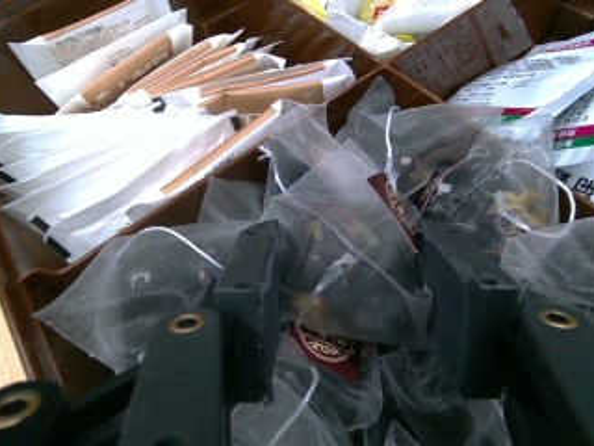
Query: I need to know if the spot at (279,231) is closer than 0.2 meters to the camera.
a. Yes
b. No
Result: a.
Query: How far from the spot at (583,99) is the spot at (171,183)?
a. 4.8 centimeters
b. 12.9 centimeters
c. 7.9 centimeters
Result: b.
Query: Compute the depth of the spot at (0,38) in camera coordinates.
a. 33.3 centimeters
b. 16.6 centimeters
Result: b.
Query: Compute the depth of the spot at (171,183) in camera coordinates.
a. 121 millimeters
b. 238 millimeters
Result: a.
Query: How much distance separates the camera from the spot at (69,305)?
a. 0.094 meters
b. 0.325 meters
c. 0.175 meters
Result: a.
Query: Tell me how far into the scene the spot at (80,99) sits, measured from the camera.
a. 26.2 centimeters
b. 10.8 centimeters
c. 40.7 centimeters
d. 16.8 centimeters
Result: d.
